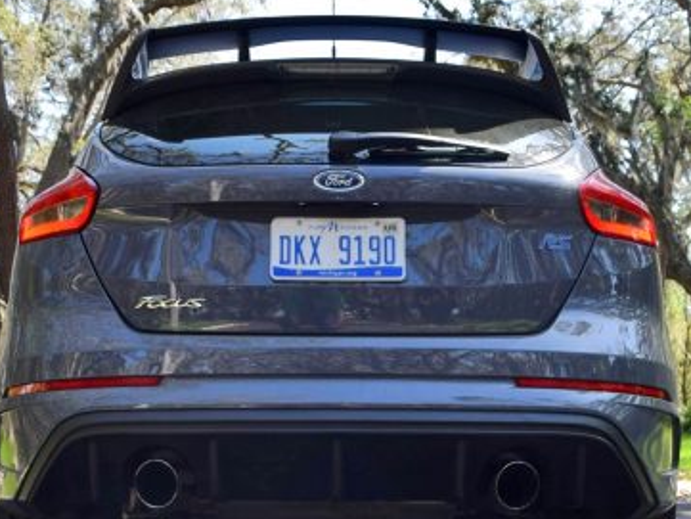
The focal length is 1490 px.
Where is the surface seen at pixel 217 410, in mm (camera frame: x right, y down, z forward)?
(-338, 399, 3931)

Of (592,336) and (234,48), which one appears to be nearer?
(592,336)

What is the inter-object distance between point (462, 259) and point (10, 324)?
1.32 m

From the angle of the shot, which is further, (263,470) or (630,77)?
(630,77)

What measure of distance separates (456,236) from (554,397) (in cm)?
51

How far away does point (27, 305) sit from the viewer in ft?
13.8

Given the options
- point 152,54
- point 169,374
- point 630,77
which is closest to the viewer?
point 169,374

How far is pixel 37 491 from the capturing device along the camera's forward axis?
4.13 meters

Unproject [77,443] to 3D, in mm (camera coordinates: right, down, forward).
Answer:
(-726, 498, 4037)

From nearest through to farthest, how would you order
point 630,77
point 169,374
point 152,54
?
point 169,374, point 152,54, point 630,77

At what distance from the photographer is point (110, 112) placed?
4.58 m

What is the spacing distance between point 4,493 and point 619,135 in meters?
20.0

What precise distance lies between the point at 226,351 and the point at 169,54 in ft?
4.61

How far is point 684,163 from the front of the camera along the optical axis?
2449cm

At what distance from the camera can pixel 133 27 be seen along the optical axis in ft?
72.4

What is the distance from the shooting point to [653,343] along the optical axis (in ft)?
13.9

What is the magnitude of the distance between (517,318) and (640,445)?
1.66 ft

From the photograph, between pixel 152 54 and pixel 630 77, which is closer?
pixel 152 54

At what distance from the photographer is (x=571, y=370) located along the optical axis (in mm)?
4021

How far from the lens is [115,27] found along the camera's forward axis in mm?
22208

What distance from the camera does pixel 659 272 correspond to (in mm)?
4323

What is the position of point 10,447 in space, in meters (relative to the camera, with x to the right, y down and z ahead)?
(-0.95, 0.53, 4.21)

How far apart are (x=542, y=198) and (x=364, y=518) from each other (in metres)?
1.02
